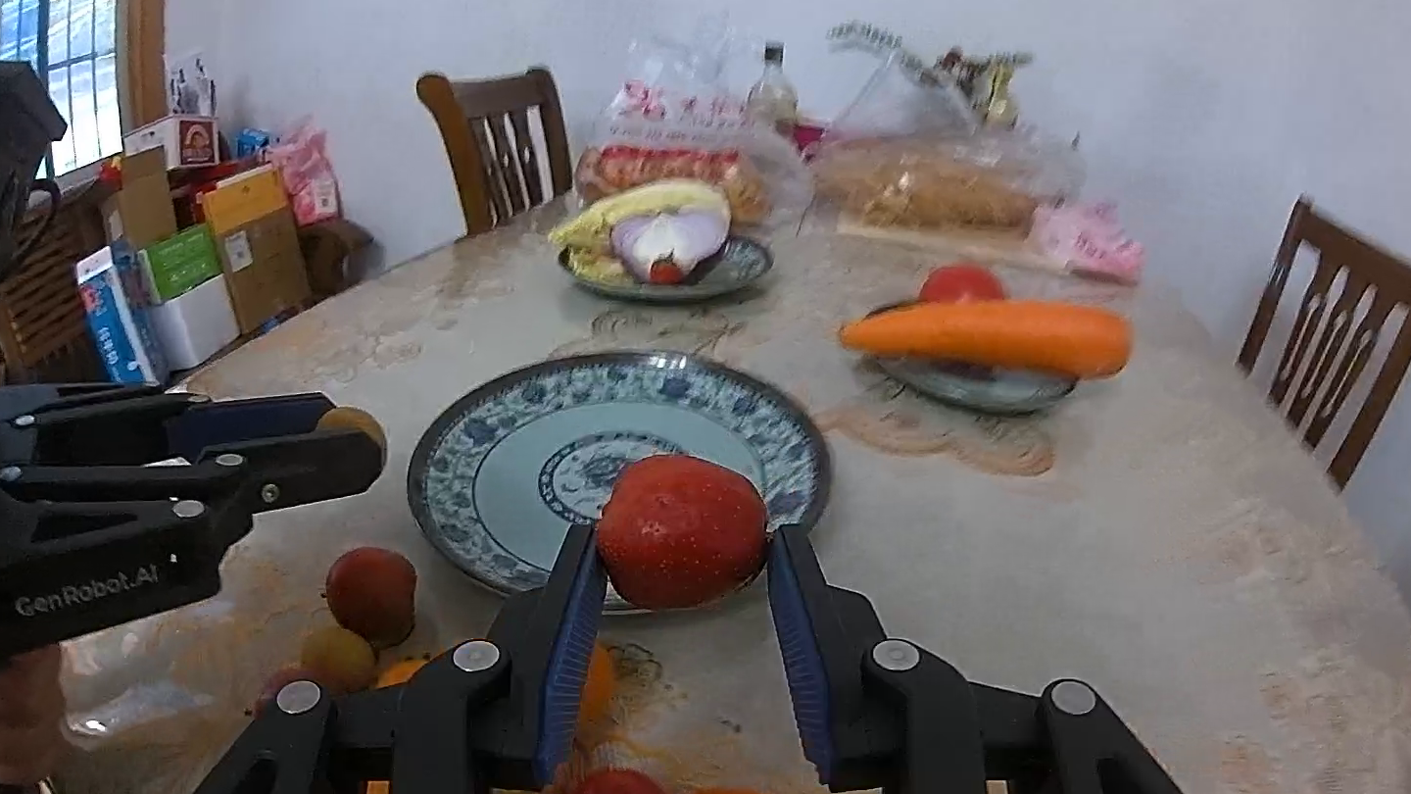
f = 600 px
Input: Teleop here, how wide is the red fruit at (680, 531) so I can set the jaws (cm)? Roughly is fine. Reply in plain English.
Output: I'd say 3 centimeters.
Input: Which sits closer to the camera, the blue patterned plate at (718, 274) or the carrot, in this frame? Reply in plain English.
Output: The carrot is closest.
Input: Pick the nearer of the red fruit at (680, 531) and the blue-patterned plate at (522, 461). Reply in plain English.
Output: The red fruit is nearer.
